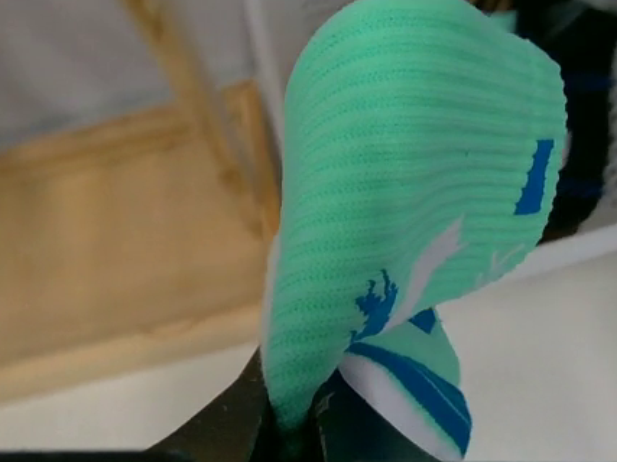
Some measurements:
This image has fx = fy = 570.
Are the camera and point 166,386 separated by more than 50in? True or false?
false
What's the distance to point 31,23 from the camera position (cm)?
54.0
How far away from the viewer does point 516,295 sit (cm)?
45.7
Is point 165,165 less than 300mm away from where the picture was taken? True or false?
false
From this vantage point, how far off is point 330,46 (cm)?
9.9
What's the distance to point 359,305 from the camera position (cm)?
9.7
